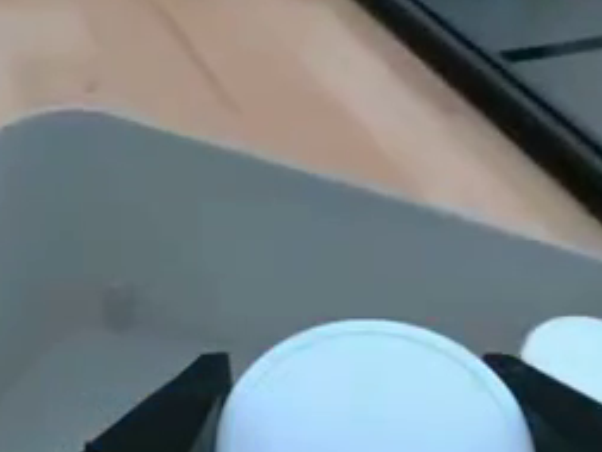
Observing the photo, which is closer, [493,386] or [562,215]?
[493,386]

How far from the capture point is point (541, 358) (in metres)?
0.17

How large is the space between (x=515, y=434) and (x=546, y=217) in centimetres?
26.5

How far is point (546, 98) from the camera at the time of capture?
0.36 m

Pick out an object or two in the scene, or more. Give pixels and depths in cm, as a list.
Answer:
- white cap (374, 446): 7.9 cm

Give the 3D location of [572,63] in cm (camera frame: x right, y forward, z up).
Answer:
(79.5, 230.2, 47.7)

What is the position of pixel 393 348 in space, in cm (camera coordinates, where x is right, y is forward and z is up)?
(1.0, 8.7, -1.4)

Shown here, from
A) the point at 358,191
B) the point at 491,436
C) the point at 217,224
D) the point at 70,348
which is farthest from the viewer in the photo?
the point at 70,348

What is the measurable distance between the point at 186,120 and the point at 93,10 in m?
0.12

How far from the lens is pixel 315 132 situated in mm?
360

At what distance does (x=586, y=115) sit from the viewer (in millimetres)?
2088

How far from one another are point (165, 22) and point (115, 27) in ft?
0.09

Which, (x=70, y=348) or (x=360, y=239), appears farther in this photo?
(x=70, y=348)

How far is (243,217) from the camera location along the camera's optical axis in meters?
0.21

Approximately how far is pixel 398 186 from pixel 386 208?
14.6cm

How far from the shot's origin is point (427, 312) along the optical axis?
205 millimetres

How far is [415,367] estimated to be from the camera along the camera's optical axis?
0.09 metres

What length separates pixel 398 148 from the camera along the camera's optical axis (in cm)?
35.8
